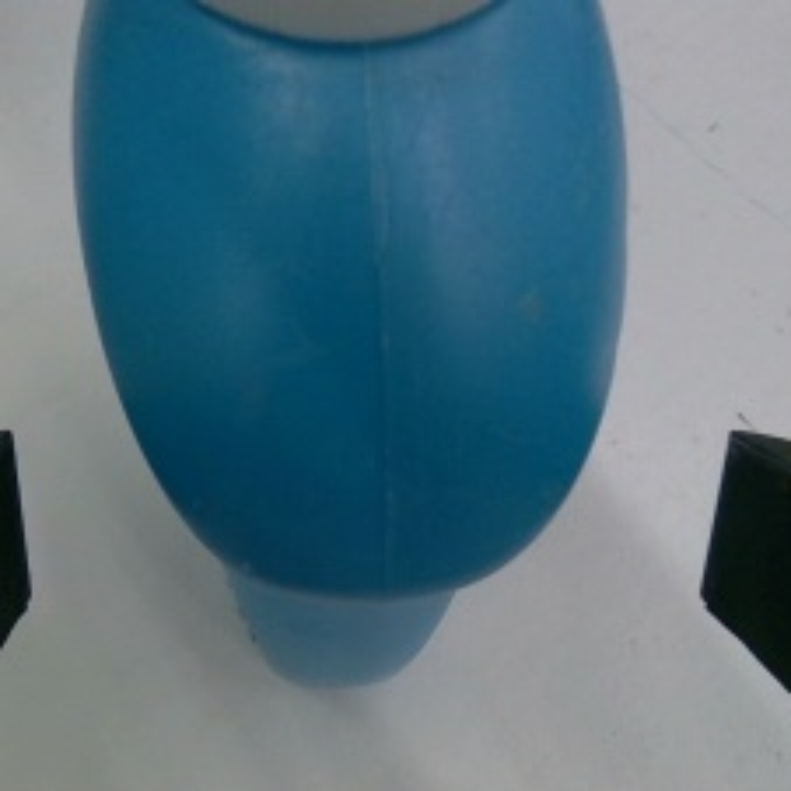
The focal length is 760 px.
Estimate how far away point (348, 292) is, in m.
0.06
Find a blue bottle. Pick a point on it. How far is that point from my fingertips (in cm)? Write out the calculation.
Where the fingertips would meet: pixel (352, 463), depth ≈ 11.2 cm
Blue bottle: pixel (351, 183), depth ≈ 5.6 cm
Ahead = object depth - fingertip depth = 5.6 - 11.2 = -5.6 cm
Right of the fingertips ≈ -0.5 cm
Down from the fingertips ≈ -2.4 cm
Straight-line distance = sqrt(ahead^2 + right^2 + down^2) = sqrt((-5.6)^2 + (-0.5)^2 + (-2.4)^2) = 6.1 cm
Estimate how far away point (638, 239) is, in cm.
25.3
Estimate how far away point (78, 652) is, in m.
0.21
